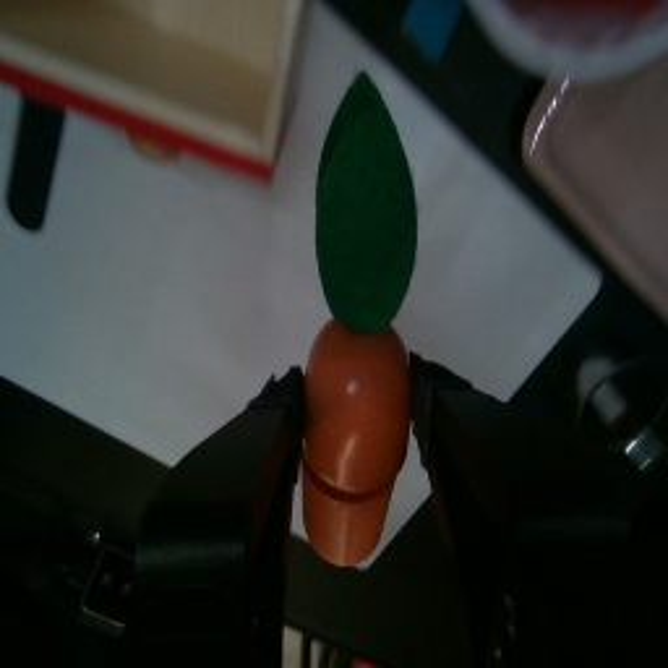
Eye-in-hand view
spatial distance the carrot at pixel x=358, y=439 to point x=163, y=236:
7.5 inches
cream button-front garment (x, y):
not in frame
